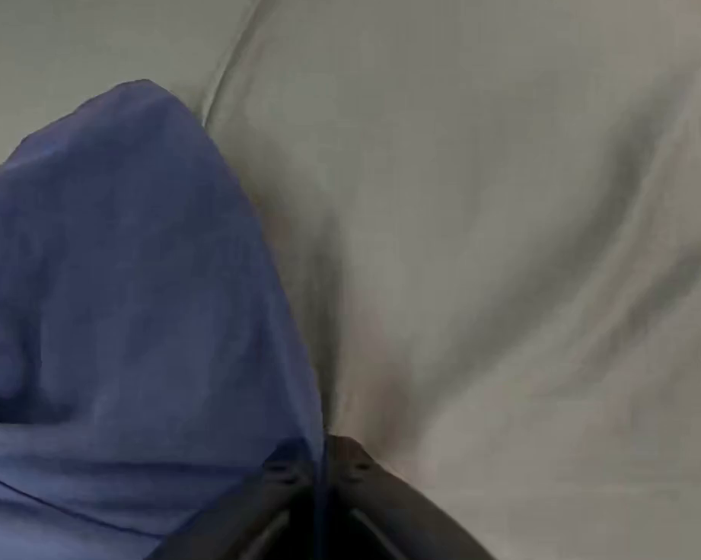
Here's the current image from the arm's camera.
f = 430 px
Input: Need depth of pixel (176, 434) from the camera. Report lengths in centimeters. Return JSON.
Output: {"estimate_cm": 11.4}
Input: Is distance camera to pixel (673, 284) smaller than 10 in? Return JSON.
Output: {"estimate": true}
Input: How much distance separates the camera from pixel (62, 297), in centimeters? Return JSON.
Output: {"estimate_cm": 12.5}
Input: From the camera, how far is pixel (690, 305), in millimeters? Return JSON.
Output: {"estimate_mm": 126}
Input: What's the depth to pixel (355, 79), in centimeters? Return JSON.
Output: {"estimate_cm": 16.6}
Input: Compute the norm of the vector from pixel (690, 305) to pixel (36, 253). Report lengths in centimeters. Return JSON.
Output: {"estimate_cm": 23.3}
